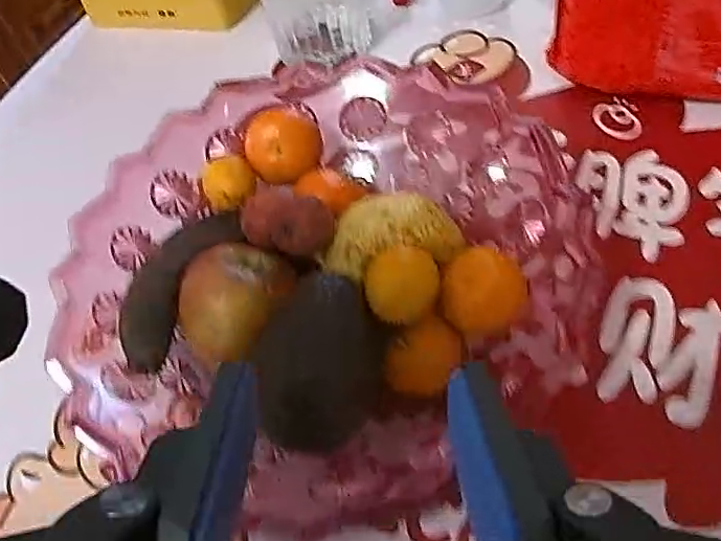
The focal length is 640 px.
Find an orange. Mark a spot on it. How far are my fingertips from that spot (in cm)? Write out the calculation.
Where the fingertips would meet: pixel (357, 387), depth ≈ 12.9 cm
Orange: pixel (486, 292), depth ≈ 27.7 cm
Ahead = object depth − fingertip depth = 27.7 − 12.9 = 14.8 cm
Right of the fingertips ≈ 5.8 cm
Down from the fingertips ≈ -0.1 cm
Total distance = √(ahead² + right² + down²) = √(14.8² + 5.8² + (-0.1)²) = 15.9 cm
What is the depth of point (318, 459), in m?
0.271
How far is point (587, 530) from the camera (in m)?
0.072
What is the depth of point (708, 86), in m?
0.385
